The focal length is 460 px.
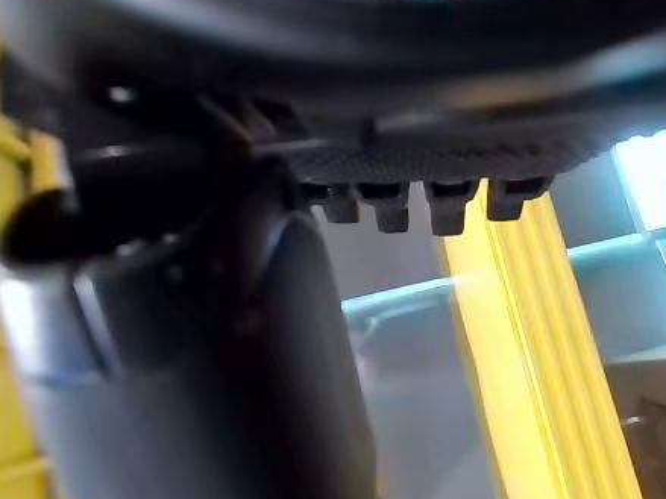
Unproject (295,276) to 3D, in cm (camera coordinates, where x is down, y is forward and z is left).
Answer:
(0.4, 6.6, 0.5)

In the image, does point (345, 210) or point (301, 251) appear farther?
point (345, 210)

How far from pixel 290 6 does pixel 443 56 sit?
0.053 feet

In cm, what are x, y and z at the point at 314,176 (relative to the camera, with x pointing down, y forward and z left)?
(-1.2, 7.9, 0.3)

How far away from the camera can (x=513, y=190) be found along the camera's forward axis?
112mm

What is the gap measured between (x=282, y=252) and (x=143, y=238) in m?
0.018

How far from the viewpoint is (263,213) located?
6.2 cm

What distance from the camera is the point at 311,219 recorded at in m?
0.076

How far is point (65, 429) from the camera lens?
5.5cm

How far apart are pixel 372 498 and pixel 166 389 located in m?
0.050

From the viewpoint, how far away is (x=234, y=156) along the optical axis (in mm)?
61

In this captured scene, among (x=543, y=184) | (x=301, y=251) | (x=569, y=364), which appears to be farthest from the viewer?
(x=569, y=364)

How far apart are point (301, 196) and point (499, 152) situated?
0.100 ft

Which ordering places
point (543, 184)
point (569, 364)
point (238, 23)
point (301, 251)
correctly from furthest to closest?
point (569, 364), point (543, 184), point (301, 251), point (238, 23)

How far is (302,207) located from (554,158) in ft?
0.128

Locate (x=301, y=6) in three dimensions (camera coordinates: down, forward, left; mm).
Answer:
(-24, 47, 3)

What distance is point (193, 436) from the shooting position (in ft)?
0.180

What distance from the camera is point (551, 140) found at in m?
0.059

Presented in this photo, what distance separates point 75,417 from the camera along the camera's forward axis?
0.177 feet

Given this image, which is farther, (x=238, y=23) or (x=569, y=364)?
(x=569, y=364)

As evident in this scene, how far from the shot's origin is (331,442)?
0.070 meters

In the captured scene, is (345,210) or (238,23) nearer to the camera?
(238,23)
